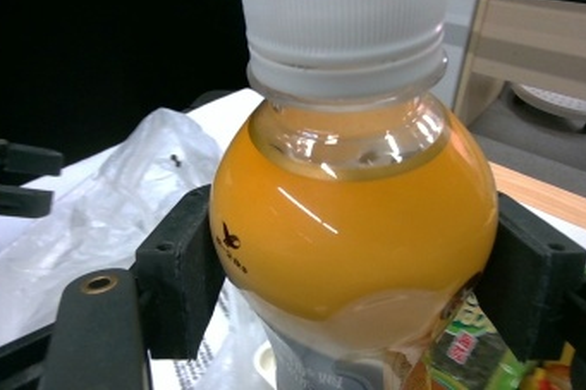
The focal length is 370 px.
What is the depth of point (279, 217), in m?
0.065
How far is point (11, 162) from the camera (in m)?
0.320
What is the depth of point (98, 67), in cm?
120.2
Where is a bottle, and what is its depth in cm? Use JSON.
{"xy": [354, 208], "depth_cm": 6.2}
